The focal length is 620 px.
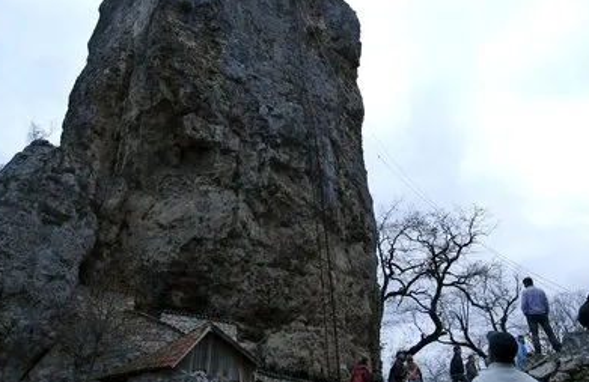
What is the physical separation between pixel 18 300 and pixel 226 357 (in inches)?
285

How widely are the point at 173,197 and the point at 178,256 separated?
2.83 m

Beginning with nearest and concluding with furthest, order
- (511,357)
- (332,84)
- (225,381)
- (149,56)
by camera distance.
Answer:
(511,357)
(225,381)
(149,56)
(332,84)

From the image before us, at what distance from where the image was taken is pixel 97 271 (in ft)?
86.3

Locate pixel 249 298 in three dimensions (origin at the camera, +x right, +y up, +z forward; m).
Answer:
(-1.86, -4.49, 26.39)

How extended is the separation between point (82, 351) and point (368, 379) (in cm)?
1089

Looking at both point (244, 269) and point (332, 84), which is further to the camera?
point (332, 84)

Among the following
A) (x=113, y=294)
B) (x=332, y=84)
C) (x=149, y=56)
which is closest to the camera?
(x=113, y=294)

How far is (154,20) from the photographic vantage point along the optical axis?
31.2 m

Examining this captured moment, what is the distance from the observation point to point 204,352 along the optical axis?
21871 mm

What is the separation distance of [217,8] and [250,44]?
2.49 meters

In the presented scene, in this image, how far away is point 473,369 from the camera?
19.7 m

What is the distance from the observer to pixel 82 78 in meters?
34.1

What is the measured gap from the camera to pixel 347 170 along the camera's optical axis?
112ft

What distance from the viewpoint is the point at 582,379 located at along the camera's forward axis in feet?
40.2

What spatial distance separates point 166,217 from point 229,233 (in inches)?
112

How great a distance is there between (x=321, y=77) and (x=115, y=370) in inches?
801

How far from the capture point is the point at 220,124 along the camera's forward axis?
28745 mm

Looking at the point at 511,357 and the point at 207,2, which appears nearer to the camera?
the point at 511,357

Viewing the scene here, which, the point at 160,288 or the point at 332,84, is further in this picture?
the point at 332,84

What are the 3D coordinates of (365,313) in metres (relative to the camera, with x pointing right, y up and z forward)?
(3.43, -5.89, 29.96)

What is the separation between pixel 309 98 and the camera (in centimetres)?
3390

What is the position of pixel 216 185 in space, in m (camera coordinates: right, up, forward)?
(-3.41, 0.25, 27.51)
